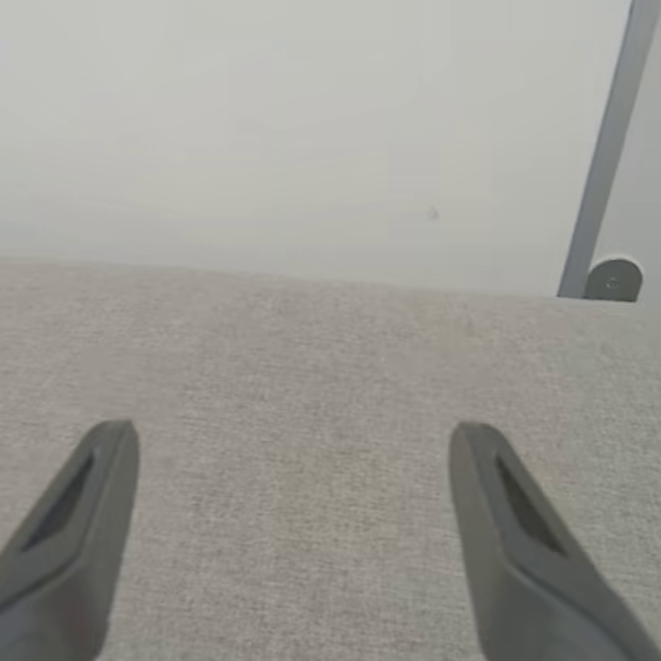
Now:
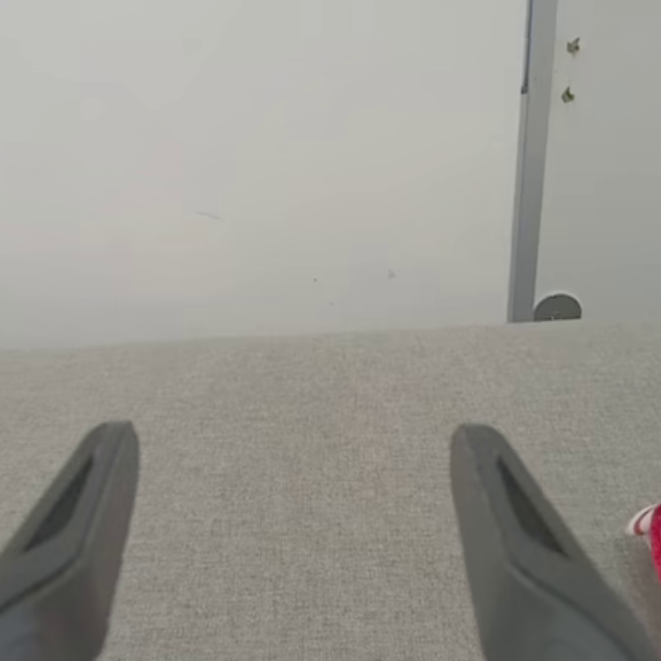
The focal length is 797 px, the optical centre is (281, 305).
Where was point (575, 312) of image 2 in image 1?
[636, 282]
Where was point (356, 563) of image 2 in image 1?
[366, 638]
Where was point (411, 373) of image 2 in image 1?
[455, 357]
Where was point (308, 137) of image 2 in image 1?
[358, 36]
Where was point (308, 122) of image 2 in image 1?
[361, 18]
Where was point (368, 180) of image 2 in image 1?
[421, 99]
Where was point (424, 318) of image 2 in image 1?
[461, 268]
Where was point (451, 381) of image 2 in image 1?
[505, 376]
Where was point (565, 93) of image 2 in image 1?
out of view
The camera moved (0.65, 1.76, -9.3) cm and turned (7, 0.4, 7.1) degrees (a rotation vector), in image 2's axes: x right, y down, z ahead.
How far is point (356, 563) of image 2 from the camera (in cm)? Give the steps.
Match in image 1: (366, 638)
Lens distortion: small
With the camera's turn undone = (366, 638) rotated by (-7, -0.4, -7.1) degrees = (415, 745)
Disparity in y = 745 - 563 = 182 px
Pixels from centre = 745 - 305 = 440 px
Depth = (focal length · move down - pixels from centre · move ahead) / disparity = (797 · 1.76 - 440 · (-9.3)) / 182 = (1402.72 - (-4092)) / 182 = 5494.72 / 182 = 30.2 cm
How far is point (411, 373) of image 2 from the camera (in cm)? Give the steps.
Match in image 1: (455, 357)
Lens distortion: small
With the camera's turn undone = (455, 357) rotated by (-7, -0.4, -7.1) degrees = (463, 434)
Disparity in y = 434 - 373 = 61 px
Pixels from centre = 434 - 305 = 129 px
Depth = (focal length · move down - pixels from centre · move ahead) / disparity = (797 · 1.76 - 129 · (-9.3)) / 61 = (1402.72 - (-1199.7)) / 61 = 2602.42 / 61 = 42.7 cm
